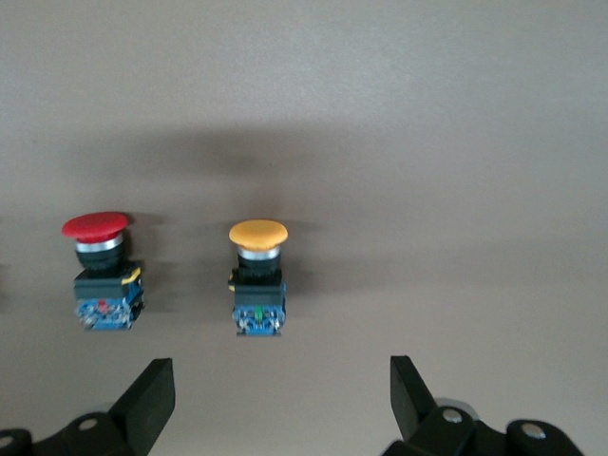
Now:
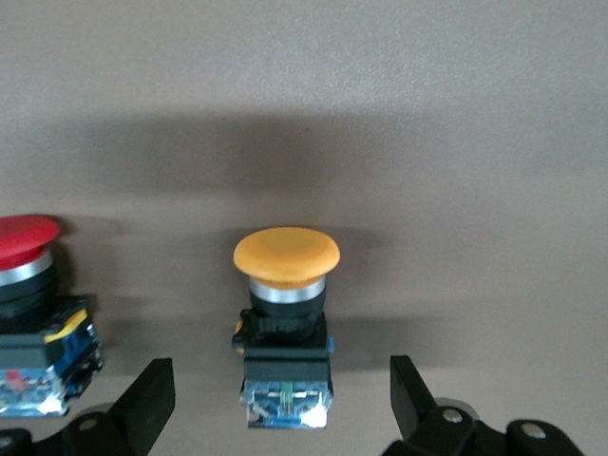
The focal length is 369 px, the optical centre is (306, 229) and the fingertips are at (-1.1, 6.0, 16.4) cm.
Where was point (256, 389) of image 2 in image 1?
[241, 311]
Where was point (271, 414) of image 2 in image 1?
[249, 327]
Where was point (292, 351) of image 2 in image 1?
[261, 288]
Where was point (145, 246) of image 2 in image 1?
[176, 231]
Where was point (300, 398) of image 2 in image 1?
[266, 316]
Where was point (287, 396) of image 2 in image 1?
[259, 315]
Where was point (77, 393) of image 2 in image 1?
[134, 318]
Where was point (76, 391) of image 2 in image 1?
[134, 317]
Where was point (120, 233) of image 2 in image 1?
[160, 223]
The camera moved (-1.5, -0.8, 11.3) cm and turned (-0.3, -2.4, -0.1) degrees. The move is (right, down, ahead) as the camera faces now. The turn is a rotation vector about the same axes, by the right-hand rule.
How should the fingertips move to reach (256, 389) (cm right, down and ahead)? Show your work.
In image 1: (241, 311)
Lens distortion: small
With the camera's turn undone = (241, 311) rotated by (0.3, 2.4, 0.1) degrees = (257, 308)
Shift in y = 308 - 389 = -81 px
Pixels from centre = 308 - 229 = 79 px
Depth = (focal length × move down - pixels from centre × move ahead) / shift = (369 × (-0.8) - 79 × 11.3) / (-81) = (-295.2 - 892.7) / (-81) = -1187.9 / (-81) = 14.7 cm
Right of the camera = (x - centre x) × depth / focal length = (256 - 306) × 14.7 / 369 = -2.0 cm
Down from the camera = (y - centre y) × depth / focal length = (389 - 229) × 14.7 / 369 = 6.4 cm
Offset = (right, down, depth) - fingertips = (-2.0, 6.4, 14.7) - (-1.1, 6.0, 16.4) = (-0.9, 0.4, -1.7) cm
Would the fingertips close on that exact spot? yes
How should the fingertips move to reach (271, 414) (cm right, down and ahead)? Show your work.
In image 1: (249, 327)
Lens distortion: small
With the camera's turn undone = (249, 327) rotated by (0.3, 2.4, 0.1) degrees = (265, 324)
Shift in y = 324 - 414 = -90 px
Pixels from centre = 324 - 229 = 95 px
Depth = (focal length × move down - pixels from centre × move ahead) / shift = (369 × (-0.8) - 95 × 11.3) / (-90) = (-295.2 - 1073.5) / (-90) = -1368.7 / (-90) = 15.2 cm
Right of the camera = (x - centre x) × depth / focal length = (271 - 306) × 15.2 / 369 = -1.4 cm
Down from the camera = (y - centre y) × depth / focal length = (414 - 229) × 15.2 / 369 = 7.6 cm
Offset = (right, down, depth) - fingertips = (-1.4, 7.6, 15.2) - (-1.1, 6.0, 16.4) = (-0.3, 1.6, -1.2) cm
Would the fingertips close on that exact spot? maybe
